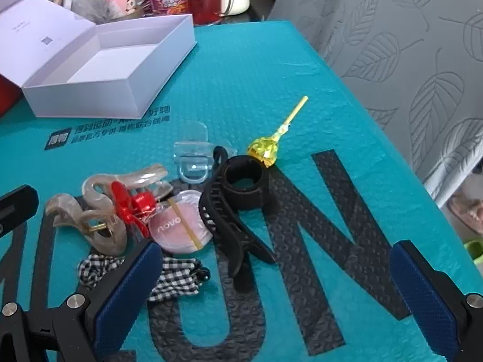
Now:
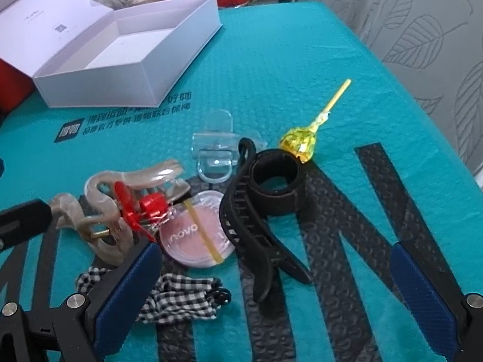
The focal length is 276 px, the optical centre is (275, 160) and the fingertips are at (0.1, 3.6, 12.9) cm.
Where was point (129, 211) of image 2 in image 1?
[124, 206]
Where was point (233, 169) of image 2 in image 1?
[209, 172]
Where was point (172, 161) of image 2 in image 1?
[157, 165]
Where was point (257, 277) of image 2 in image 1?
[230, 260]
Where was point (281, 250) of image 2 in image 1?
[249, 236]
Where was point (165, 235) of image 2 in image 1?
[153, 227]
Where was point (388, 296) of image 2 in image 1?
[340, 273]
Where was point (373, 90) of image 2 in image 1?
[330, 104]
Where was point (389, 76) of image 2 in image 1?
[345, 90]
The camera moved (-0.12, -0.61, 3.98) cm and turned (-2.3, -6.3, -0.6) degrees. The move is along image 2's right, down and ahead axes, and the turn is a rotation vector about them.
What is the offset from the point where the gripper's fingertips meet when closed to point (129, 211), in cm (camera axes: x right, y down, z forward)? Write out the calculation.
Same point in image 1: (124, 206)
Lens distortion: too large to triangulate
Estimated depth ≈ 15.1 cm
Right of the camera ≈ -9.0 cm
Down from the camera ≈ 3.1 cm
Offset = (right, down, depth) − fingertips = (-9.0, 3.1, 15.1) − (0.1, 3.6, 12.9) = (-9.1, -0.5, 2.2) cm
Would the fingertips close on that exact spot? no
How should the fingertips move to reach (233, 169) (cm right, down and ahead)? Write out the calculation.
Same point in image 1: (209, 172)
Lens distortion: small
Corrected for the turn = (209, 172) rotated by (2.3, 6.3, 0.6) degrees = (240, 160)
Shift in y = 160 − 169 = -9 px, too small to triangulate
Estimated depth ≈ 19.6 cm
Right of the camera = (x − centre x) × depth / focal length = (233 − 275) × 19.6 / 276 = -3.0 cm
Down from the camera = (y − centre y) × depth / focal length = (169 − 160) × 19.6 / 276 = 0.6 cm
Offset = (right, down, depth) − fingertips = (-3.0, 0.6, 19.6) − (0.1, 3.6, 12.9) = (-3.1, -3.0, 6.7) cm
Would the fingertips close on that exact spot? no
